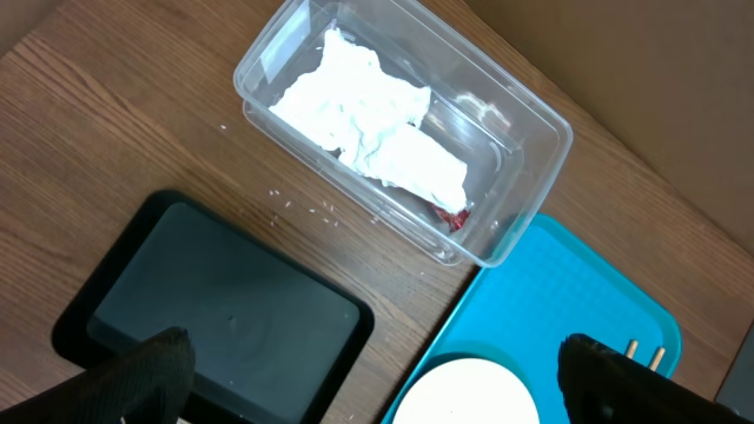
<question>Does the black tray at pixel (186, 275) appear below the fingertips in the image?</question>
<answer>no</answer>
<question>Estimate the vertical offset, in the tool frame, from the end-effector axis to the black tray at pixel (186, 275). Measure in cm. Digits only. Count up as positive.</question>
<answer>-17</answer>
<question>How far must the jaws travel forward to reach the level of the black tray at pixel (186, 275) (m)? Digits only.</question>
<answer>0.27</answer>
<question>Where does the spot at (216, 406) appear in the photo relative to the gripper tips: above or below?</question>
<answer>below</answer>
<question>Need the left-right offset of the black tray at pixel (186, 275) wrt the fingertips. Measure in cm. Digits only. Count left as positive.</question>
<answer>21</answer>
